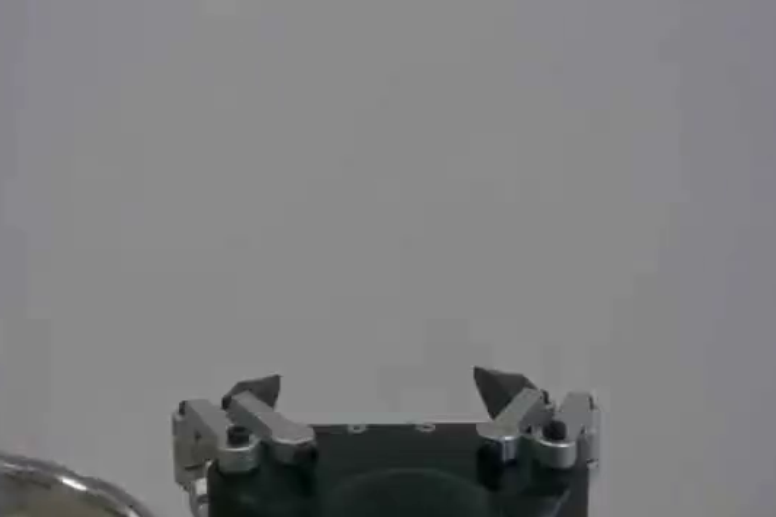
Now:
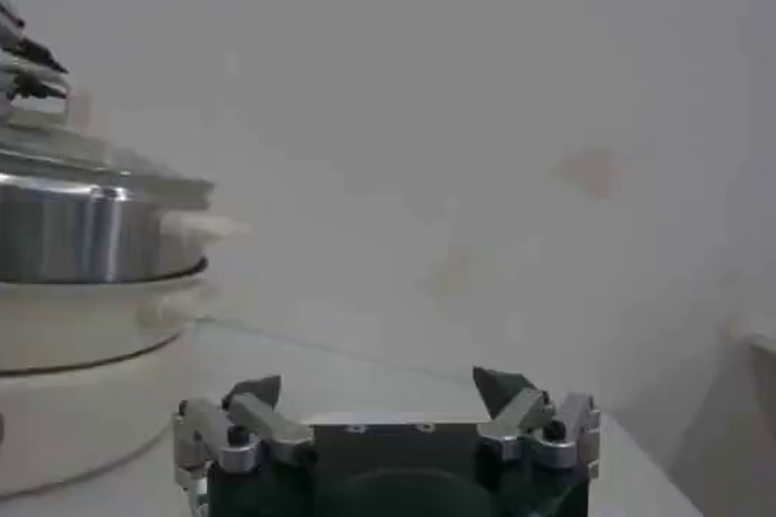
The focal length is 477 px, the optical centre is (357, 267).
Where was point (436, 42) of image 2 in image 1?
[547, 326]
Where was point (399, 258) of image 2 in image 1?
out of view
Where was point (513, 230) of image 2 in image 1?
out of view
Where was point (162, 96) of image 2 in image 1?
[209, 335]
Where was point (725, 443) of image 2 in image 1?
out of view
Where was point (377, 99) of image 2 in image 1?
[462, 387]
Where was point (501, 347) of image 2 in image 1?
out of view
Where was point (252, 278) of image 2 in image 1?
out of view
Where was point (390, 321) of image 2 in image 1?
out of view
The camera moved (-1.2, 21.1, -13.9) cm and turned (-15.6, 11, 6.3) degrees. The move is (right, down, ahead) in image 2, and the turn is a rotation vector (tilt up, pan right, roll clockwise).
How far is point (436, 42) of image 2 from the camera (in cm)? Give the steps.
Same point in image 1: (547, 326)
Lens distortion: small
Without the rotation = (547, 326) rotated by (15.6, -11, -6.3) degrees = (446, 180)
Disparity in y = 180 - 42 = 138 px
Pixels from centre = 180 - 267 = -87 px
Depth = (focal length × move down - pixels from centre × move ahead) / disparity = (477 × 21.1 - (-87) × (-13.9)) / 138 = (10064.7 - 1209.3) / 138 = 8855.4 / 138 = 64.2 cm
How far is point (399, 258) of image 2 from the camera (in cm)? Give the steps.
Same point in image 1: out of view, so can't triangulate
Depth by eye ≈ 67.9 cm
